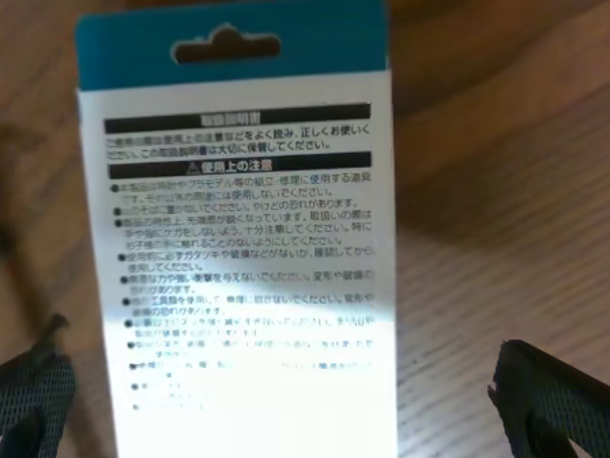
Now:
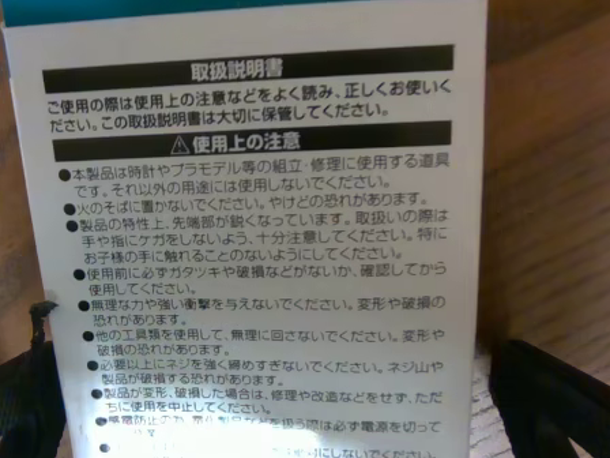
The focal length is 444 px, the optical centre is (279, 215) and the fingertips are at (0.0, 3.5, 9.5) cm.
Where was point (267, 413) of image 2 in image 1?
[252, 359]
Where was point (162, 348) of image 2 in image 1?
[178, 310]
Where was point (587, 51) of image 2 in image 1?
[474, 105]
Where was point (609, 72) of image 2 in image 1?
[488, 120]
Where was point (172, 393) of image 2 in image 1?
[184, 344]
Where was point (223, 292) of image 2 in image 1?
[221, 268]
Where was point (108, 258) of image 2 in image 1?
[142, 245]
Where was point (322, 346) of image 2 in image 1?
[289, 307]
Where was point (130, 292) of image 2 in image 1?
[156, 269]
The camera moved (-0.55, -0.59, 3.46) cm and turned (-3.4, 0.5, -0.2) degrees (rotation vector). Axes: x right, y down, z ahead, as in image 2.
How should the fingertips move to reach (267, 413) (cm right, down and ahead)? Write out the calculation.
Match in image 1: (252, 359)
Lens distortion: small
Corrected for the turn = (252, 359) rotated by (3.4, -0.5, 0.2) degrees = (248, 330)
Disparity in y = 330 - 413 = -83 px
Pixels from centre = 330 - 215 = 115 px
Depth = (focal length * move down - pixels from centre * move ahead) / disparity = (444 * (-0.59) - 115 * 3.46) / (-83) = (-261.96 - 397.9) / (-83) = -659.86 / (-83) = 8.0 cm
Right of the camera = (x - centre x) * depth / focal length = (267 - 279) * 8.0 / 444 = -0.2 cm
Down from the camera = (y - centre y) * depth / focal length = (413 - 215) * 8.0 / 444 = 3.6 cm
From the fingertips = (right, down, depth) - fingertips = (-0.2, 3.6, 8.0) - (0.0, 3.5, 9.5) = (-0.2, 0.1, -1.5) cm
Between the fingers? yes
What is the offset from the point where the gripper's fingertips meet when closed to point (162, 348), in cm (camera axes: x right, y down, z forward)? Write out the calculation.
Match in image 1: (178, 310)
Lens distortion: small
Corrected for the turn = (178, 310) rotated by (3.4, -0.5, 0.2) degrees = (175, 283)
Disparity in y = 283 - 348 = -65 px
Pixels from centre = 283 - 215 = 68 px
Depth = (focal length * move down - pixels from centre * move ahead) / disparity = (444 * (-0.59) - 68 * 3.46) / (-65) = (-261.96 - 235.28) / (-65) = -497.24 / (-65) = 7.6 cm
Right of the camera = (x - centre x) * depth / focal length = (162 - 279) * 7.6 / 444 = -2.0 cm
Down from the camera = (y - centre y) * depth / focal length = (348 - 215) * 7.6 / 444 = 2.3 cm
From the fingertips = (right, down, depth) - fingertips = (-2.0, 2.3, 7.6) - (0.0, 3.5, 9.5) = (-2.0, -1.2, -1.9) cm
Between the fingers? no
